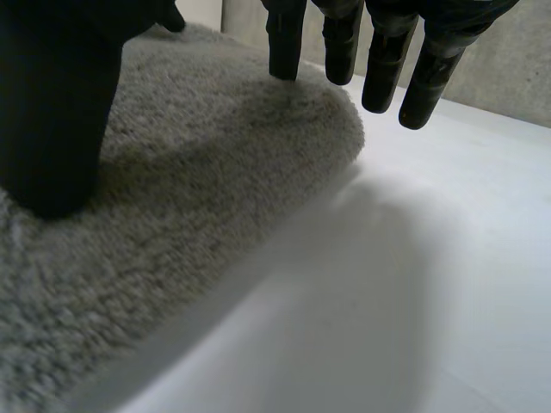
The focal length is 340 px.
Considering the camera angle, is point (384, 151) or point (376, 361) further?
point (384, 151)

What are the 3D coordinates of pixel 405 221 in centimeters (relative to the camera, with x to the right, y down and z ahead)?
(7.2, 1.0, 18.3)

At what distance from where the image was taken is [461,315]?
0.424 feet

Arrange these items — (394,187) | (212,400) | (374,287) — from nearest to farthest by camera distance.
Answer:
(212,400) → (374,287) → (394,187)

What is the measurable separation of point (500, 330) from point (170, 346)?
0.118 meters

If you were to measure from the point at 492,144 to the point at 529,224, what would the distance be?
178mm

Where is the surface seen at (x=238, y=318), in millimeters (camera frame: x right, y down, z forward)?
(-12, 40, 117)

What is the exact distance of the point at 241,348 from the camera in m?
0.108

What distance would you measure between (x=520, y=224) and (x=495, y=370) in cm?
11.9

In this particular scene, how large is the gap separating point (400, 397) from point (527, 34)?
58.1 centimetres

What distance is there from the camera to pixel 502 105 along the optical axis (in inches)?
20.47

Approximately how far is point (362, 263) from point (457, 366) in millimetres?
52

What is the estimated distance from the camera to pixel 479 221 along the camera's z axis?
192 mm

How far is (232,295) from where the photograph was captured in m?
0.125

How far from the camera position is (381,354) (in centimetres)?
11.0

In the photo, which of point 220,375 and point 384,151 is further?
point 384,151

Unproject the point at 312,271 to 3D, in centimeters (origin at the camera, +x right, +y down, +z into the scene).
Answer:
(1.7, 2.8, 14.1)

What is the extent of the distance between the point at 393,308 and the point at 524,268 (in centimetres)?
8.1

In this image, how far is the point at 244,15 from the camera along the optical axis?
2.670 feet

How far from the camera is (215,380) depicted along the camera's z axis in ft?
0.318

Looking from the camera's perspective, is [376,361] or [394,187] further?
[394,187]

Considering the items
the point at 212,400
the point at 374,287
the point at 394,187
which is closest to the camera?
the point at 212,400

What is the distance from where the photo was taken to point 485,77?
524 millimetres
